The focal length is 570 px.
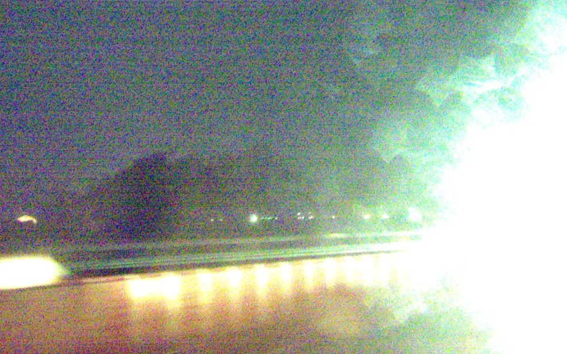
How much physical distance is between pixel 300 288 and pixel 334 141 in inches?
217

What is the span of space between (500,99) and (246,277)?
8.38m

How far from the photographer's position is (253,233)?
19.4 m

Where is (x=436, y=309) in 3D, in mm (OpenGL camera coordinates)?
(2334, -1993, -9296)

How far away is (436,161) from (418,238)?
36.7ft

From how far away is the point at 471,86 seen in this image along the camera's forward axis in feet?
43.6

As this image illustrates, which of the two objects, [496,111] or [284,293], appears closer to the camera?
[284,293]

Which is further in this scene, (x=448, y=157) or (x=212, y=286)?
(x=448, y=157)

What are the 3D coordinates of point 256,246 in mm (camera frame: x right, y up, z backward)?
(-946, -2305, -19582)

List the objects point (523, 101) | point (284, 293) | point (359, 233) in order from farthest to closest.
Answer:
point (359, 233)
point (523, 101)
point (284, 293)

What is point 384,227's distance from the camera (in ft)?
76.5

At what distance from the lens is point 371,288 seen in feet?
30.3

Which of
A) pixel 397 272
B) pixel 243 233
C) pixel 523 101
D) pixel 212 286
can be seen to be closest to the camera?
pixel 212 286

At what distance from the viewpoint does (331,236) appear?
21142mm

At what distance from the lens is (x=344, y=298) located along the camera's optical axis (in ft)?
28.1

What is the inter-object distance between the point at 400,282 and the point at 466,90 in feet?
19.1

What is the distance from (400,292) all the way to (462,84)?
18.1 ft

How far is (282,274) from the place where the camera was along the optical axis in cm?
763

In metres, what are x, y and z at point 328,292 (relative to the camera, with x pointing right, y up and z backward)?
(0.64, -1.61, -8.36)

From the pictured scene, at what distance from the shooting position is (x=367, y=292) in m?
9.21

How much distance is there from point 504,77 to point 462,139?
146 cm

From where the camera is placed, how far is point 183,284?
20.1ft

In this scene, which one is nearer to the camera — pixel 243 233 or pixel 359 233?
pixel 243 233
